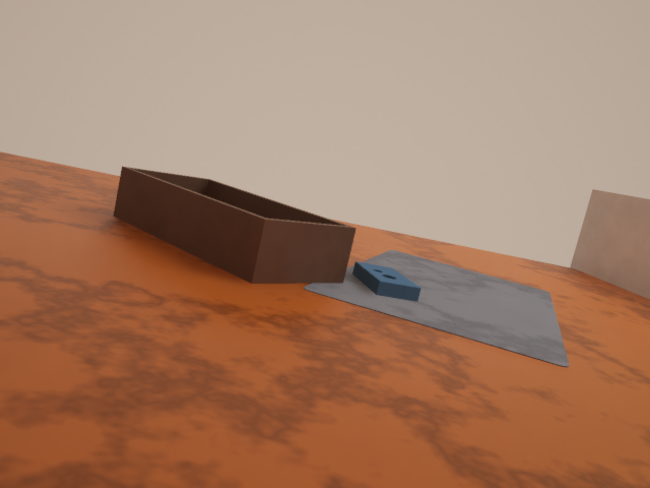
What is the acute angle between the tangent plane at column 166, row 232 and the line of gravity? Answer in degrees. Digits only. 0
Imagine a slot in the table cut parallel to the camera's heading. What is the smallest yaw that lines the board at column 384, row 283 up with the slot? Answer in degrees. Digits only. 16
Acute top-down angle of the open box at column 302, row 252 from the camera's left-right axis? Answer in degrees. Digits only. 44
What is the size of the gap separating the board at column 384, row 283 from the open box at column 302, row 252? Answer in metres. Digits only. 0.023
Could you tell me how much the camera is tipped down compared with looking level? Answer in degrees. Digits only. 9
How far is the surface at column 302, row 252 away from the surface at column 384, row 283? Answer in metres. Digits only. 0.081
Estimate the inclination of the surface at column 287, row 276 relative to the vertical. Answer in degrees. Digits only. 0
